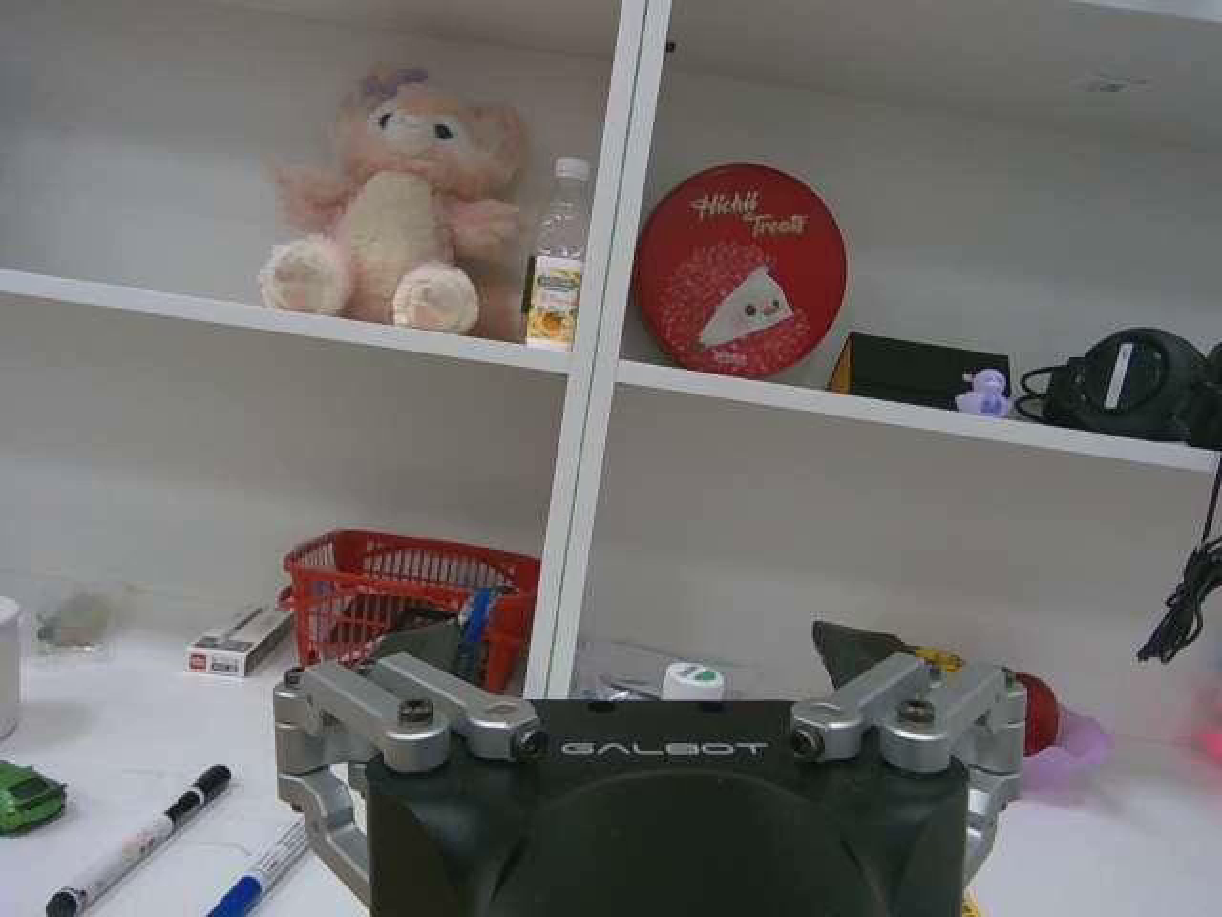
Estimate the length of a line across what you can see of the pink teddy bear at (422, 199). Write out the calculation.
Real size ~ 23.5 cm
Endpoints: (277, 179), (517, 213)
Size in pixels = sqrt((517 - 277)**2 + (213 - 179)**2) = 242 px
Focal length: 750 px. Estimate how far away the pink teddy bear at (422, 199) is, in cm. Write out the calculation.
Distance from the camera = focal length * real size / size in pixels = 750 * 23.5 / 242 = 72.8 cm
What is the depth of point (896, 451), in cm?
85.3
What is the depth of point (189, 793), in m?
0.496
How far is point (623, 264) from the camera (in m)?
0.598
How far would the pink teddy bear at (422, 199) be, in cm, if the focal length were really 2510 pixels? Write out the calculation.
Distance from the camera = focal length * real size / size in pixels = 2510 * 23.5 / 242 = 243.7 cm
